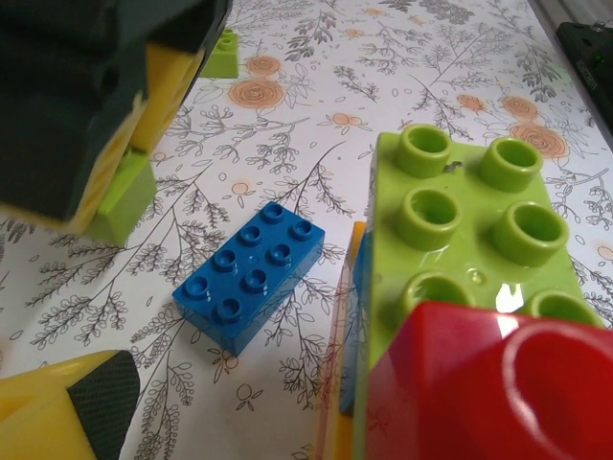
- tool tip to the blue brick at pixel x=231, y=296 along axis (millimeters): 46
- measured fingertip distance to the small green brick at pixel x=130, y=192 (millimeters): 94
- side offset the blue brick at pixel x=231, y=296 (millimeters; use signs: + is left): 32
